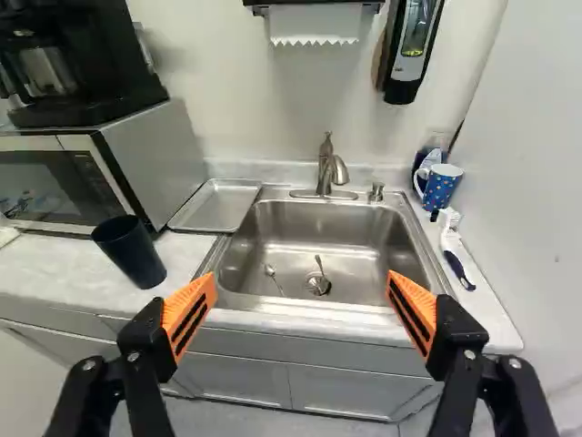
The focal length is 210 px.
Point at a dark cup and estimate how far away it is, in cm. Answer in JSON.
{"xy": [146, 273], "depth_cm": 46.2}
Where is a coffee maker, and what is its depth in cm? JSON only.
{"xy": [75, 68], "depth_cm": 45.9}
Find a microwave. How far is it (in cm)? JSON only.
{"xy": [69, 179], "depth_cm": 46.7}
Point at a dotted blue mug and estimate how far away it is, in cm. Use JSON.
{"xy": [443, 177], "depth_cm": 60.7}
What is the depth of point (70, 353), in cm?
65.3
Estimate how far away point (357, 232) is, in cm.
78.2
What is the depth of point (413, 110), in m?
0.66
